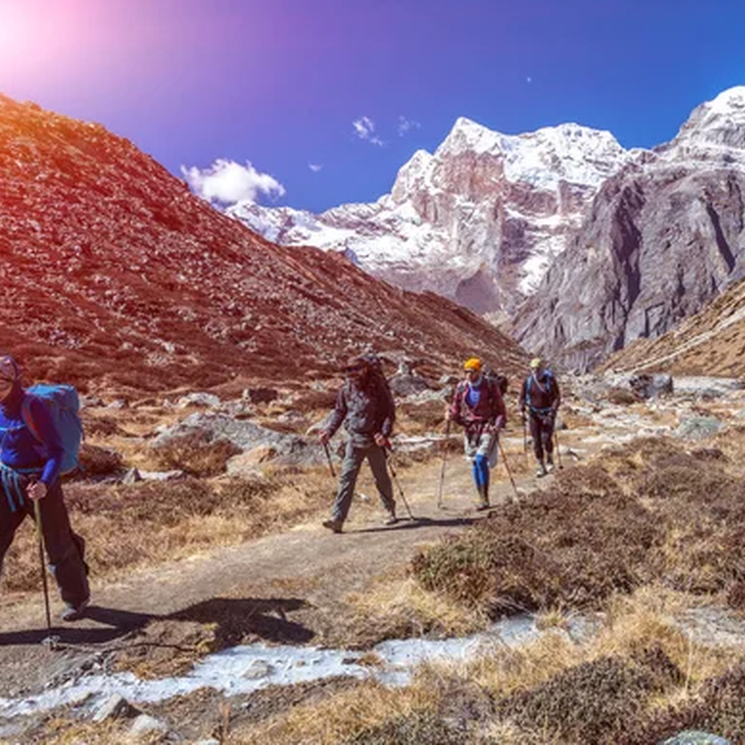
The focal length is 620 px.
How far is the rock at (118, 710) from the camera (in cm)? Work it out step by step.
Edge pixels: (91, 718), (139, 710)
Real size ≈ 37.1 cm
Size in pixels = sqrt((139 - 91)^2 + (718 - 710)^2) = 49 px
Distance = focal length * real size / size in pixels = 620 * 37.1 / 49 = 469.4 cm
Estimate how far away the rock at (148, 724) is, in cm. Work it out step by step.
Edge pixels: (128, 728), (168, 728)
Real size ≈ 28.8 cm
Size in pixels = 168 - 128 = 40 px
Distance = focal length * real size / size in pixels = 620 * 28.8 / 40 = 446.4 cm
